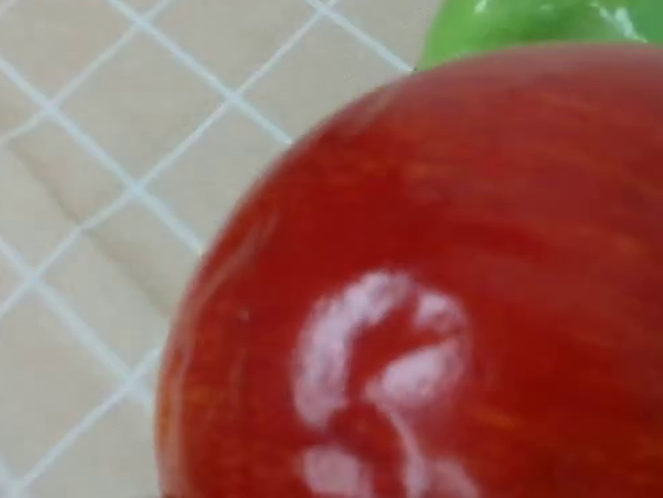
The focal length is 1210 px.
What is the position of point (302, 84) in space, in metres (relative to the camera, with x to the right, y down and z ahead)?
(-0.008, -0.045, 0.337)

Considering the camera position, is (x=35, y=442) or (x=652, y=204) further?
(x=35, y=442)

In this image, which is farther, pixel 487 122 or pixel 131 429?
pixel 131 429

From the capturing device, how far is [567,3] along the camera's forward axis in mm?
231

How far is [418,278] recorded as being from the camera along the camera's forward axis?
0.302ft

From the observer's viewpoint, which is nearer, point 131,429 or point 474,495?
point 474,495

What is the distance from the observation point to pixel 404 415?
0.090 m

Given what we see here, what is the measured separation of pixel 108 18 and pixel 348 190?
0.916 feet

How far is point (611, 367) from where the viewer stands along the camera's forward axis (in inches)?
3.43

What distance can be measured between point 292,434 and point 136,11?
285mm

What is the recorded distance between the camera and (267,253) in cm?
10.2

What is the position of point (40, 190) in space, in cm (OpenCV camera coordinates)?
(-7.9, -1.6, 34.5)

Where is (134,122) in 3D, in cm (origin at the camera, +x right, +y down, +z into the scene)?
(-5.4, -3.5, 34.6)

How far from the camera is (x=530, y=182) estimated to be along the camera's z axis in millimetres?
93

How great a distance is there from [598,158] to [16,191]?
0.899 ft

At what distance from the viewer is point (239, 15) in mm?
352

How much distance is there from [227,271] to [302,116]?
230 millimetres

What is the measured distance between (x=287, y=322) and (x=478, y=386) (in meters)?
0.017

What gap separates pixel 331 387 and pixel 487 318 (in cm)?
1.3

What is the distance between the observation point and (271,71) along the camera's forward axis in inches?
13.45

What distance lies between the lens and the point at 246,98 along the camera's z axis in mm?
340
